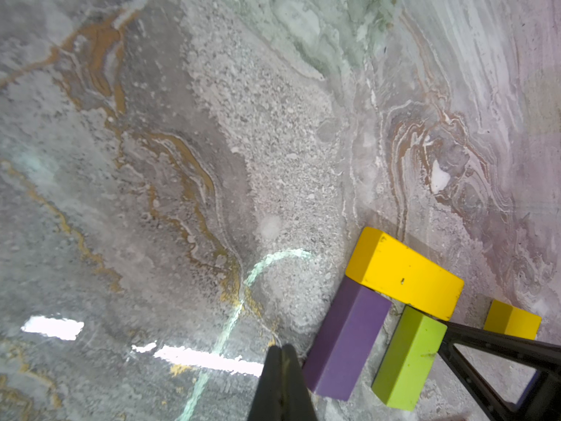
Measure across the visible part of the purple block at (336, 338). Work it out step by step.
True span ≈ 3.2 cm
Edges: (319, 330), (369, 353)
Span in pixels = √((369 − 319)² + (353 − 330)²) = 55 px
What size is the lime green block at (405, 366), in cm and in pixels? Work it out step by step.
True span ≈ 6.0 cm
Edges: (389, 406), (427, 316)
Span in pixels = √((427 − 389)² + (406 − 316)²) = 98 px
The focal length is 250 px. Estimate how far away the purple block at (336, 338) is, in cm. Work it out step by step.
Depth = focal length × true span ÷ span in pixels = 250 × 3.2 ÷ 55 = 14.5 cm
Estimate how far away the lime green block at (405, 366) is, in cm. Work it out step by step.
Depth = focal length × true span ÷ span in pixels = 250 × 6.0 ÷ 98 = 15.3 cm
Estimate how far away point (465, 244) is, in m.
0.19
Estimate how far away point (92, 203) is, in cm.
9.3
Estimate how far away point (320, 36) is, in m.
0.12
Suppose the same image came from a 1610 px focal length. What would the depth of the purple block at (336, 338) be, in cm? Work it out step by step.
Depth = focal length × true span ÷ span in pixels = 1610 × 3.2 ÷ 55 = 93.7 cm
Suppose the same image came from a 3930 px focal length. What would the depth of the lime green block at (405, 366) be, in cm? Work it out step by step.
Depth = focal length × true span ÷ span in pixels = 3930 × 6.0 ÷ 98 = 240.6 cm
